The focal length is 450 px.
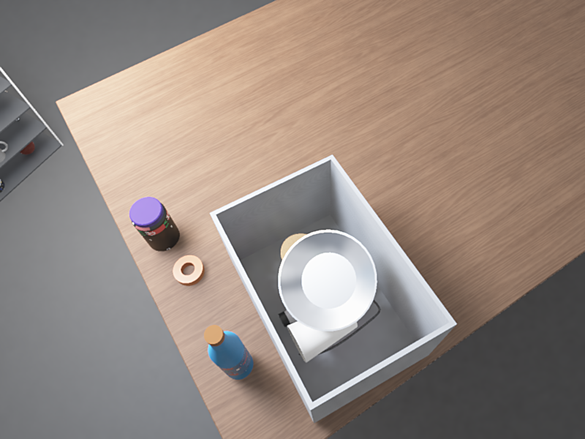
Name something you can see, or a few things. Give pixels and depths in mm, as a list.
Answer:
- bottle (228,353): 746 mm
- plate (327,280): 795 mm
- jar (154,224): 935 mm

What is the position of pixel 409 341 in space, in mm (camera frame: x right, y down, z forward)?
(234, 245, 897)

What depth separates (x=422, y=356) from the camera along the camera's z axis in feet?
2.765

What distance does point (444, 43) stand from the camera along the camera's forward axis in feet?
4.288

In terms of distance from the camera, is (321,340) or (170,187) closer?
(321,340)

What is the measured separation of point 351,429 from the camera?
1.478 metres

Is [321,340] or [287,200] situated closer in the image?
[321,340]

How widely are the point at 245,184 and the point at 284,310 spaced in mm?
340

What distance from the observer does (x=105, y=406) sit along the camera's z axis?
1.565 meters

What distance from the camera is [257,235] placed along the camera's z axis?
0.956m

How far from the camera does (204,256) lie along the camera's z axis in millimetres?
1022

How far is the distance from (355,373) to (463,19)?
3.607 feet

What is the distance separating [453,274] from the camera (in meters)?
0.961

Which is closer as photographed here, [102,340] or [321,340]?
[321,340]

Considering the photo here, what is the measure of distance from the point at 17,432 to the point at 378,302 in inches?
55.09

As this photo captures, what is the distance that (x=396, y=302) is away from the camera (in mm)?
891

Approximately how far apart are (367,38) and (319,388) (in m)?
1.006

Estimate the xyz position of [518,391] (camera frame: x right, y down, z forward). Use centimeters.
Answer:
(76.1, 57.9, 150.0)
